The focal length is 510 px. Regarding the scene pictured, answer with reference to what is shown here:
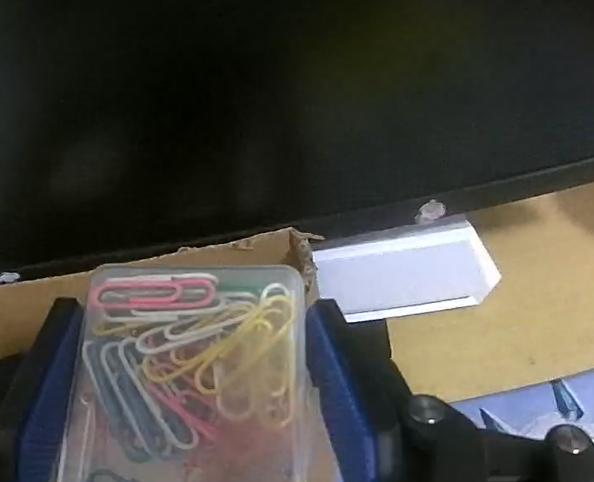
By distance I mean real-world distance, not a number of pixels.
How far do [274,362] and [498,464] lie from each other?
0.169ft

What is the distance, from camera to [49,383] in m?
0.087

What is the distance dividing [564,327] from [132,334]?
0.942 ft

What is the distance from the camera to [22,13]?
0.577ft

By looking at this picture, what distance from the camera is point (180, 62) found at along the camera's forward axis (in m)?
0.201

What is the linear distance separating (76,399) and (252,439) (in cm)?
3.9

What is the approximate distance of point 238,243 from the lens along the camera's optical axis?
0.881ft

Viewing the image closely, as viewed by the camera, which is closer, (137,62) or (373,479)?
(373,479)

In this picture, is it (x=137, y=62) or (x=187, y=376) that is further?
(x=137, y=62)

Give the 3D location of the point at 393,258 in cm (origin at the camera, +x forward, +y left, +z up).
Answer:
(30.4, -5.8, -1.1)

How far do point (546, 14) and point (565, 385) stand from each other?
20.4 centimetres

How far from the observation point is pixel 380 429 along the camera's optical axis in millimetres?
80

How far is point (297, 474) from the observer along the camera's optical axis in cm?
9.8

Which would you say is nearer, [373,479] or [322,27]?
[373,479]

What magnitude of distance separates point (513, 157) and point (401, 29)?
9.6 cm

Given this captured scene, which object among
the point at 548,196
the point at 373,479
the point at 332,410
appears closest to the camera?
the point at 373,479

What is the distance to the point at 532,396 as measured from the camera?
272mm

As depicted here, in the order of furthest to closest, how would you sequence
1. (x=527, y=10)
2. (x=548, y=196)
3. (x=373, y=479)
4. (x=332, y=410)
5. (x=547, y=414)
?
(x=548, y=196), (x=547, y=414), (x=527, y=10), (x=332, y=410), (x=373, y=479)

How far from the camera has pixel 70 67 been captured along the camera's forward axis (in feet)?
0.649

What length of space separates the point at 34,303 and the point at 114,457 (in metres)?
0.230

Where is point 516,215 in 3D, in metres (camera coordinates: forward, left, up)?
(0.384, -0.176, 0.016)

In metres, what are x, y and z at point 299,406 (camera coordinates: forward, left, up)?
(0.104, -0.001, -0.035)

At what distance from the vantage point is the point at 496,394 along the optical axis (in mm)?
281
